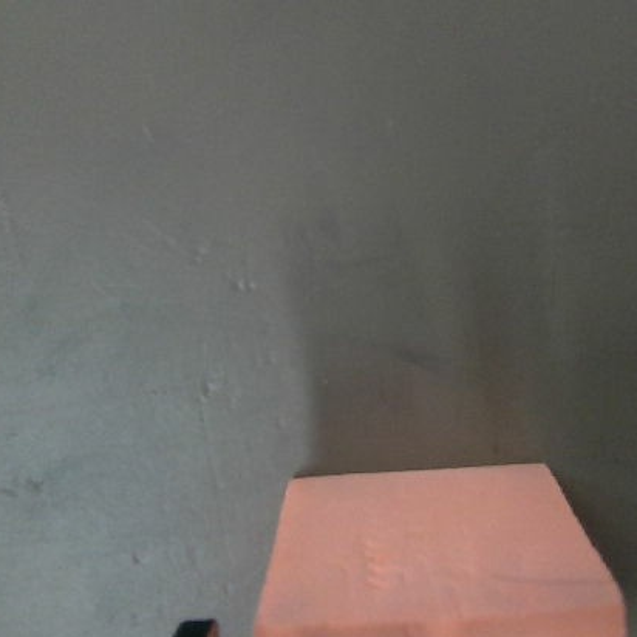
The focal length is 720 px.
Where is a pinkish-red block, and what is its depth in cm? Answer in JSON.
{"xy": [441, 606], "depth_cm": 11.8}
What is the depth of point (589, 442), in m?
0.171
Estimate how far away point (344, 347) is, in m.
0.165
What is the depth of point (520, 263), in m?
0.160
